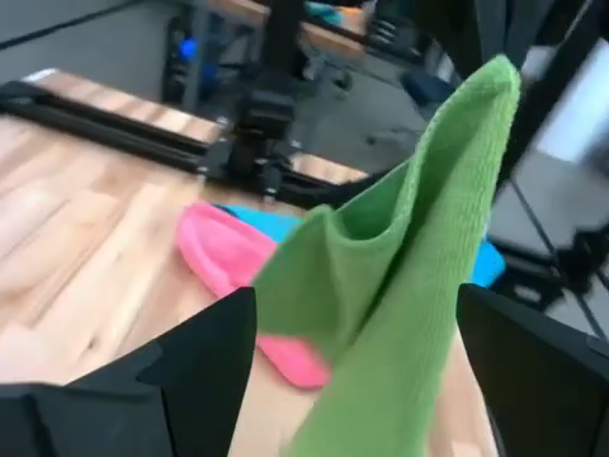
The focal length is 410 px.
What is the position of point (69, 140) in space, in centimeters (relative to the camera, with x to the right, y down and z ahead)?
(-35.1, -13.2, 62.2)

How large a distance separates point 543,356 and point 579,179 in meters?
4.769

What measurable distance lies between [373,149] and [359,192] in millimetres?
2198

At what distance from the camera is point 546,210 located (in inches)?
124.08

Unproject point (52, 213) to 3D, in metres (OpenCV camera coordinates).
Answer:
(-0.300, -0.017, 0.496)

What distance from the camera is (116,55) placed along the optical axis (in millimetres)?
3063

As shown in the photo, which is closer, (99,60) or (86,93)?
(86,93)

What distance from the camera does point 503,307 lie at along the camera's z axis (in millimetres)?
86

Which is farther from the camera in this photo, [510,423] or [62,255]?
[62,255]

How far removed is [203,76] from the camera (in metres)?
1.949

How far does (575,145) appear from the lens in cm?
414.9

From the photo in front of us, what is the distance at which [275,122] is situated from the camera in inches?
22.76

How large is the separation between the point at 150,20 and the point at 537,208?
379.0cm

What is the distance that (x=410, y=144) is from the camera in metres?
3.019

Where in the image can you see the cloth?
(402, 279)

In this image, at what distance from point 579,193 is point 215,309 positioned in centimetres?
438.0

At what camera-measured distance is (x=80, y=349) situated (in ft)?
1.238

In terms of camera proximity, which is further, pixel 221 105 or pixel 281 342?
pixel 221 105
